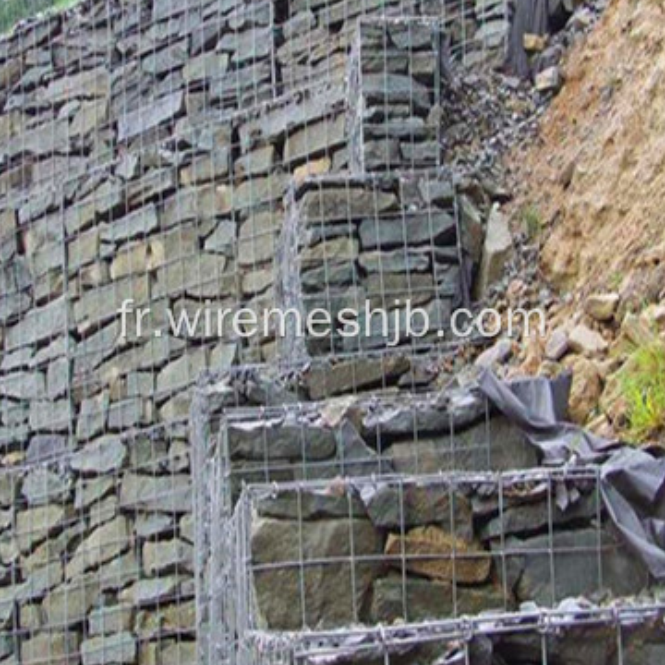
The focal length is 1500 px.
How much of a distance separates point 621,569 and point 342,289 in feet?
9.21

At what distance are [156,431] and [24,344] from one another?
5.30 feet

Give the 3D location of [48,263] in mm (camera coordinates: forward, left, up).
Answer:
(9277, 1753, 428)

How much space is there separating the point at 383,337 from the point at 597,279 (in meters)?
1.02

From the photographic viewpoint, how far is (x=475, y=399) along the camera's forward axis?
536 cm

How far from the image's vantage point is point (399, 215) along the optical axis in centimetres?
718

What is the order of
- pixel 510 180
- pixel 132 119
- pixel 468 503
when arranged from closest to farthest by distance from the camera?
1. pixel 468 503
2. pixel 510 180
3. pixel 132 119

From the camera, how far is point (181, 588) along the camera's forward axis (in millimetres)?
7738

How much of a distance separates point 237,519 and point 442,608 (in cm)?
71

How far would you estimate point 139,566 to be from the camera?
26.2 ft

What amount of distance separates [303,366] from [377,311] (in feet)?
2.13

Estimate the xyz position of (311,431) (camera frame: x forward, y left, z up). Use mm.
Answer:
(5334, 75, -351)

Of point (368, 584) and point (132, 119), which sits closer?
point (368, 584)

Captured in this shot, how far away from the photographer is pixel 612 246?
271 inches

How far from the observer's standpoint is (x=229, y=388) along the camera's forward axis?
611 centimetres

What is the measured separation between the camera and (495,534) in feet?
15.1

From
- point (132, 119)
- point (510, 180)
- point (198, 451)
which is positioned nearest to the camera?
point (198, 451)

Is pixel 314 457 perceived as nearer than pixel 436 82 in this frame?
Yes

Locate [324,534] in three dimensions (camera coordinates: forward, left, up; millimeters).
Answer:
(4570, 25, -615)

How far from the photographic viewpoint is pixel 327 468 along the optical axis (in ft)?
17.5

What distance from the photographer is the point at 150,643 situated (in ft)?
25.5

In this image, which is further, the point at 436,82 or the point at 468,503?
the point at 436,82

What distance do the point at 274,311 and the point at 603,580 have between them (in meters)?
3.69
